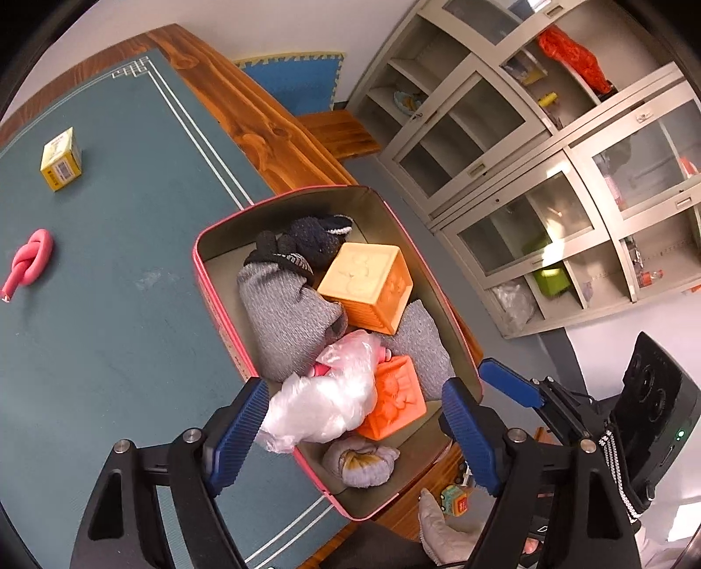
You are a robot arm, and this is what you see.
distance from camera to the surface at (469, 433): 82 millimeters
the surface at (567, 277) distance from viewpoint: 1124 millimeters
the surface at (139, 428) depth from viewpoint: 152 millimeters
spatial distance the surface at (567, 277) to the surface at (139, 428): 1671 millimeters
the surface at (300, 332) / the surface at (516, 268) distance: 1384 millimeters
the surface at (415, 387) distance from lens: 209 millimeters
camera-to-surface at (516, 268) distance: 1219 millimeters
